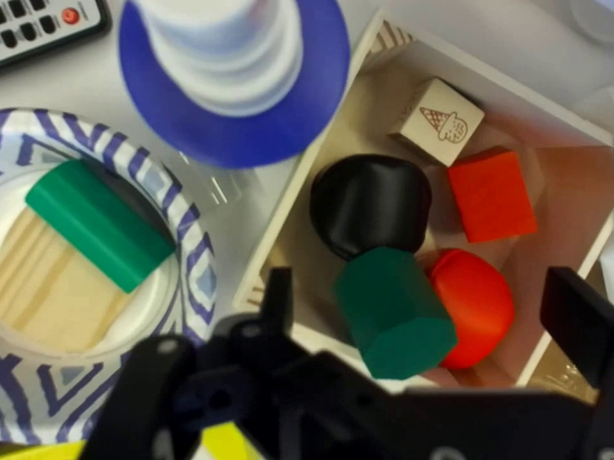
Prompt: How far away from the viewer does the point at (371, 358) sit?
Response: 17.6 cm

Prompt: Check whether the distance from the camera to the point at (579, 42) exceeds 46 cm. Write 1 for yes and 0 for no.
Response: 0

Prompt: Guess how far the point at (509, 203) is from the lens.
Response: 22.2 cm

Prompt: For the log: distance between the point at (371, 358) and the point at (107, 328)?
Response: 14.5 cm

Prompt: From where this photo was taken, how far away is the point at (107, 328)?
Response: 24.6 cm

Prompt: Guess how far the point at (217, 368) is from the lens.
Response: 11.2 cm

Prompt: What is the depth value of the point at (57, 115)?
Response: 20.3 cm

